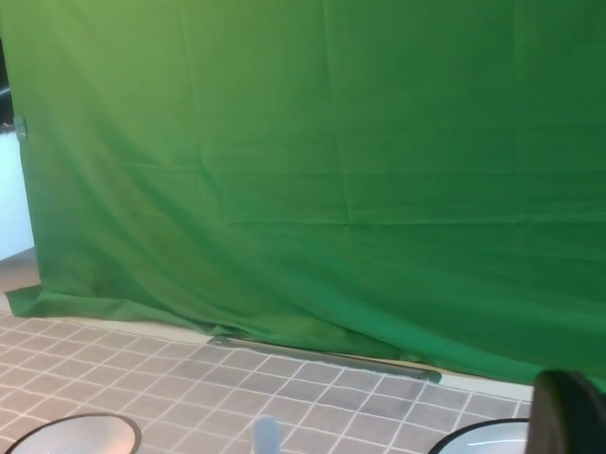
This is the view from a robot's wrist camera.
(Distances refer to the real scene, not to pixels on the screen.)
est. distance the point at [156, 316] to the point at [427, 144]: 44.4 cm.
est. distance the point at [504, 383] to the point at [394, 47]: 36.5 cm.
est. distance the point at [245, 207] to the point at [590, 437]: 75.9 cm.
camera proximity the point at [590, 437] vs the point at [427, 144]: The point at [590, 437].
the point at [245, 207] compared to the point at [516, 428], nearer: The point at [516, 428].
